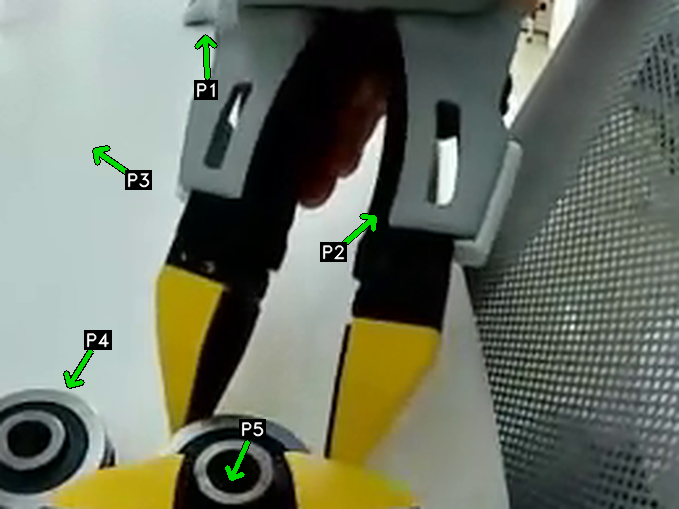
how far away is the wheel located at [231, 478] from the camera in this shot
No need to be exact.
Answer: 13 centimetres
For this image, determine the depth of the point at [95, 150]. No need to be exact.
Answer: 31 centimetres
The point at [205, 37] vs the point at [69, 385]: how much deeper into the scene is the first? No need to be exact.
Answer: 41 centimetres
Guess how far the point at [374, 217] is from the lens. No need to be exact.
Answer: 14 centimetres
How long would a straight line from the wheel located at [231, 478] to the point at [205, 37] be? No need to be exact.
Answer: 55 centimetres
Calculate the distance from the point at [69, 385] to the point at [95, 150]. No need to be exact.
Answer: 20 centimetres
